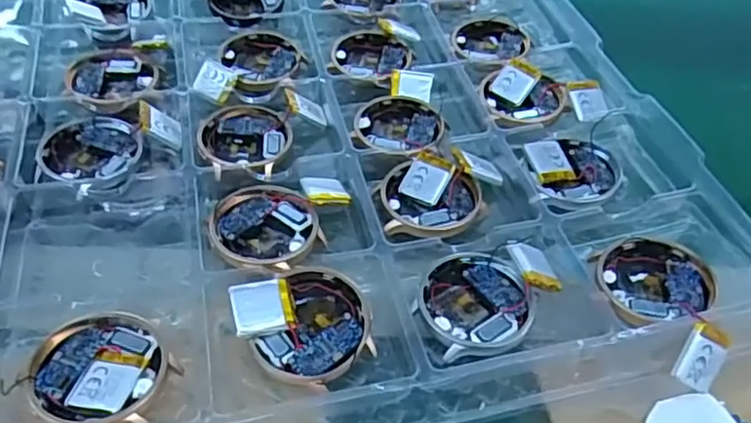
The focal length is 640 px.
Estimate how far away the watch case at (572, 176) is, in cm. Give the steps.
Opposite edges: (529, 170), (621, 170)
Physical span ≈ 4.3 cm
Apparent span = 621 - 529 = 92 px
Depth = focal length · physical span / apparent span = 640 · 4.3 / 92 = 29.9 cm
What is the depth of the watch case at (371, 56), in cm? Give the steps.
Opposite edges: (331, 49), (411, 64)
Physical span ≈ 4.5 cm
Apparent span = √((411 - 331)² + (64 - 49)²) = 81 px
Depth = focal length · physical span / apparent span = 640 · 4.5 / 81 = 35.6 cm
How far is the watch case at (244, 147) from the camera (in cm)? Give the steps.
Opposite edges: (196, 139), (292, 139)
Physical span ≈ 4.6 cm
Apparent span = 292 - 196 = 96 px
Depth = focal length · physical span / apparent span = 640 · 4.6 / 96 = 30.7 cm
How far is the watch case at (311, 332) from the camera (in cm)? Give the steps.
Opposite edges: (234, 325), (371, 325)
Physical span ≈ 4.9 cm
Apparent span = 371 - 234 = 137 px
Depth = focal length · physical span / apparent span = 640 · 4.9 / 137 = 22.9 cm
